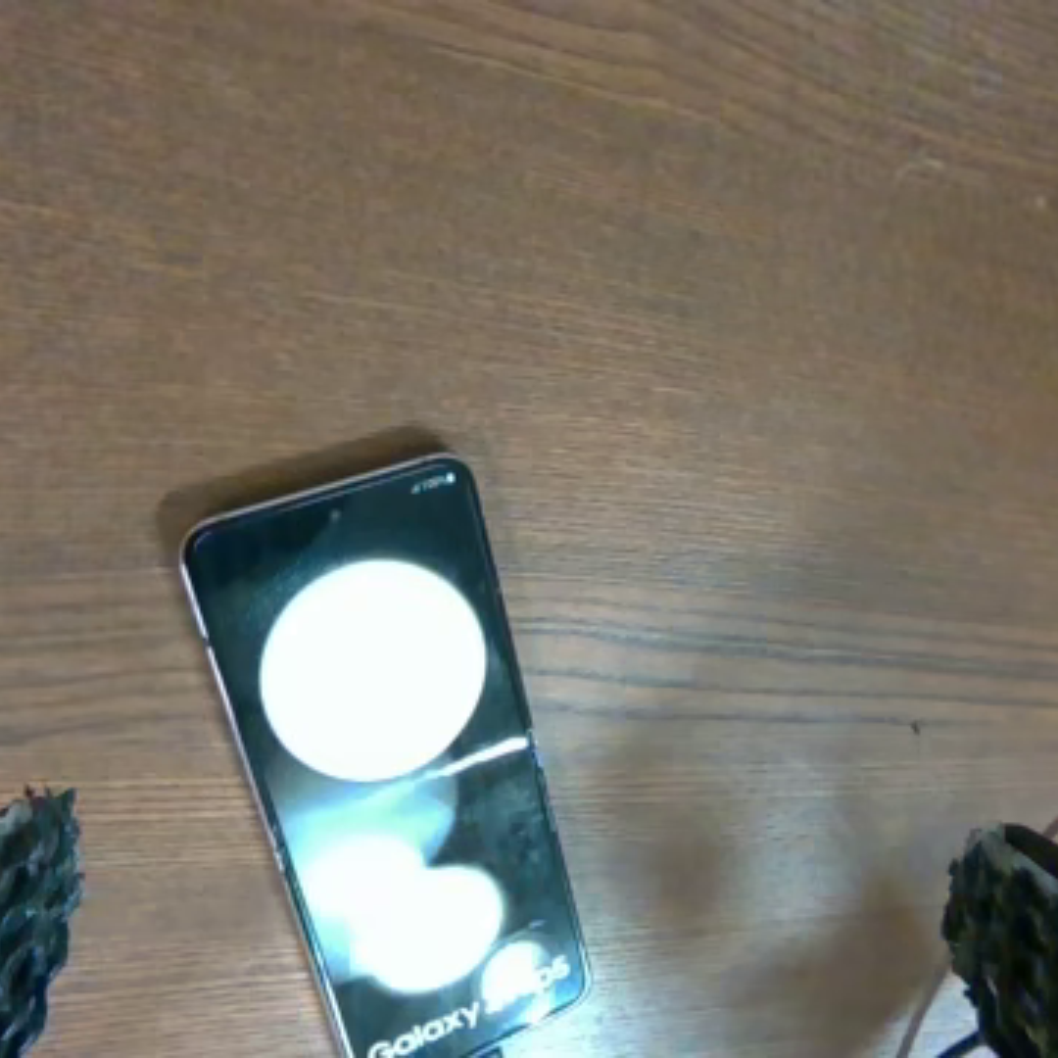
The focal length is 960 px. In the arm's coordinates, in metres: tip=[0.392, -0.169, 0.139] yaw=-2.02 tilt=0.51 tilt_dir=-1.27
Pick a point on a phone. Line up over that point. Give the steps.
Phone: at (339, 574)
Where the gripper would land: (300, 606)
Gap right in the picture ≈ 0.009 m
Gap up in the picture ≈ 0.007 m
Picture right, in the arm's axes = (cos(yaw), sin(yaw)) = (cos(-2.02), sin(-2.02)) = (-0.434, -0.901)
Picture up, in the arm's axes = (-sin(yaw), cos(yaw)) = (0.901, -0.434)
Move = gap right × picture right + gap up × picture up = 0.009 × (-0.434, -0.901) + 0.007 × (0.901, -0.434) = (0.002, -0.011) m
New position = tip + move = (0.392, -0.169) + (0.002, -0.011) = (0.394, -0.180) m
Distance to move = √(0.002² + (-0.011)²) = 0.011 m
Lined up before moving (within 0.02 m)? 0.011 < 0.02, so yes
